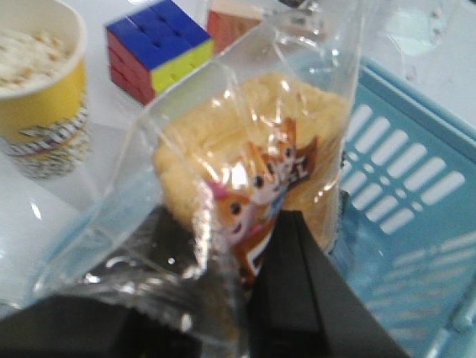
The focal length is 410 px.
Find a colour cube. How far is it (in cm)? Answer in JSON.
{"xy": [157, 45], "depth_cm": 46.1}
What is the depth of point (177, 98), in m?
0.122
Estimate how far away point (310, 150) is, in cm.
12.2
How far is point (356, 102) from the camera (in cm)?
37.4
